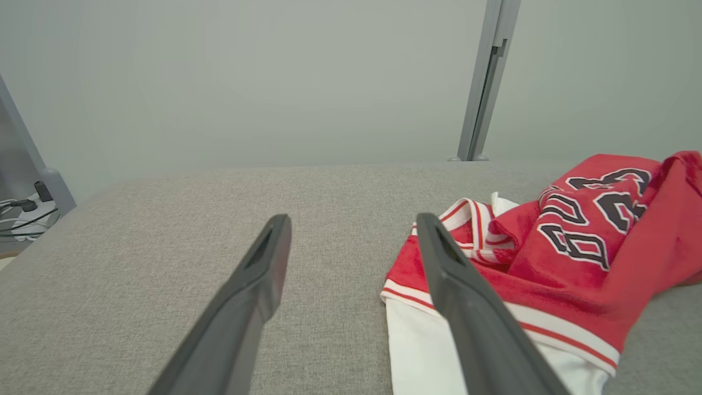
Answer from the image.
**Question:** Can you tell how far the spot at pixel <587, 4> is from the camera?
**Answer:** About 0.603 meters.

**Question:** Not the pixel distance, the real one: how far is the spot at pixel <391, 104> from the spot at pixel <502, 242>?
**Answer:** Roughly 0.508 meters.

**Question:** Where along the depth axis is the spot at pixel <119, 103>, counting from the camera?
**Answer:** Around 0.666 meters.

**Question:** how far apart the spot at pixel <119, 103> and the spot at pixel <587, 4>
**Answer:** Looks like 0.980 meters.

